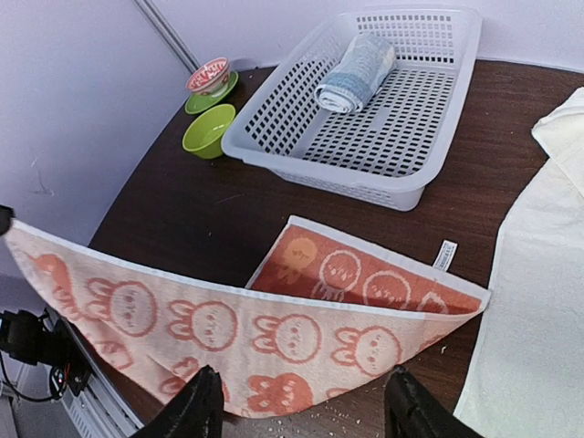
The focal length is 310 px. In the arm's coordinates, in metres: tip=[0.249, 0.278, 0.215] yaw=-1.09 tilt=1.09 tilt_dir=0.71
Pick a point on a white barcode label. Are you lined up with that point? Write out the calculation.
White barcode label: pixel (444, 257)
Where the gripper would land if lowered straight down: (390, 395)
Gap right in the picture ~ 0.073 m
Gap up in the picture ~ 0.124 m
Picture right, in the arm's axes = (cos(yaw), sin(yaw)) = (cos(-1.09), sin(-1.09)) = (0.462, -0.887)
Picture up, in the arm's axes = (-sin(yaw), cos(yaw)) = (0.887, 0.462)
Move = gap right * picture right + gap up * picture up = 0.073 * (0.462, -0.887) + 0.124 * (0.887, 0.462) = (0.144, -0.007) m
New position = tip + move = (0.249, 0.278) + (0.144, -0.007) = (0.393, 0.271) m
Distance to move = sqrt(0.144**2 + (-0.007)**2) = 0.144 m
Lined up (within 0.02 m)? 0.144 >= 0.02, so no
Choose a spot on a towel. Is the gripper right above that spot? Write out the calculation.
Towel: pixel (345, 90)
Where the gripper would land if lowered straight down: (390, 395)
Gap right in the picture ~ 0.013 m (measured in the arm's xy plane; from this camera angle, the point appears left of the landing spot)
Gap up in the picture ~ 0.369 m
Picture right, in the arm's axes = (cos(yaw), sin(yaw)) = (cos(-1.09), sin(-1.09)) = (0.462, -0.887)
Picture up, in the arm's axes = (-sin(yaw), cos(yaw)) = (0.887, 0.462)
Move = gap right * picture right + gap up * picture up = 0.013 * (0.462, -0.887) + 0.369 * (0.887, 0.462) = (0.333, 0.159) m
New position = tip + move = (0.249, 0.278) + (0.333, 0.159) = (0.582, 0.437) m
Distance to move = sqrt(0.333**2 + 0.159**2) = 0.369 m
Lined up (within 0.02 m)? 0.369 >= 0.02, so no
